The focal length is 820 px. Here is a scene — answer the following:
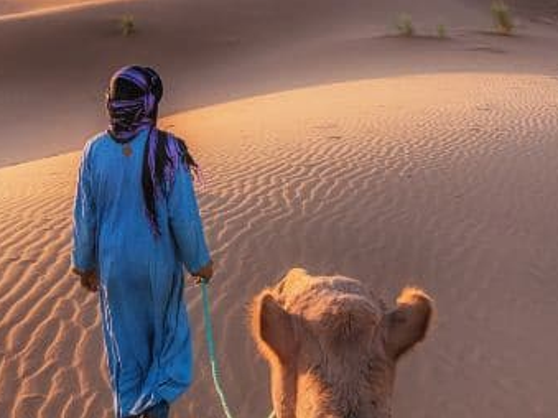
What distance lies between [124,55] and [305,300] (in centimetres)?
1949

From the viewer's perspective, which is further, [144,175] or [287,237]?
[287,237]

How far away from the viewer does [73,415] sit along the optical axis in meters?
4.94

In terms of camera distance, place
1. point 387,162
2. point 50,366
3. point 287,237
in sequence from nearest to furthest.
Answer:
point 50,366 < point 287,237 < point 387,162

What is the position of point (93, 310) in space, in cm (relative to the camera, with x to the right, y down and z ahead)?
(-137, 74, 592)

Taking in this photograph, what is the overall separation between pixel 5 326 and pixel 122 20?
1729 centimetres

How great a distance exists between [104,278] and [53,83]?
16262 mm

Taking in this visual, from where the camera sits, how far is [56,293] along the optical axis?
6.07m

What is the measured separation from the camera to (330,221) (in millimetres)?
7553

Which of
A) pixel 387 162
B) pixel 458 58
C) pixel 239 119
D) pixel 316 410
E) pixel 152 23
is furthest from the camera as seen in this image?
pixel 152 23

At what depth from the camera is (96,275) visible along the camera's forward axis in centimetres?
414

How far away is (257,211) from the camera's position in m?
7.60

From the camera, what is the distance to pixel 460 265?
7.19 metres

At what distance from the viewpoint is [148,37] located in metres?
21.4

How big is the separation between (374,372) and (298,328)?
0.62 feet

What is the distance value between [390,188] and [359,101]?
442cm

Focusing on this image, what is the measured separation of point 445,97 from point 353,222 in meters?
5.94

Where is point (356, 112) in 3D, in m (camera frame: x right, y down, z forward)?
(1.07, -1.37, 11.73)

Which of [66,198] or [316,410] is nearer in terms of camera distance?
[316,410]

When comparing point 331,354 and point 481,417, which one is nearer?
point 331,354

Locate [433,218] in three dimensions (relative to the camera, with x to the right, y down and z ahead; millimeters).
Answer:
(1454, 83, 7975)

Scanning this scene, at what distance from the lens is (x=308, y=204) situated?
787cm

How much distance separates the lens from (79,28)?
21396 mm
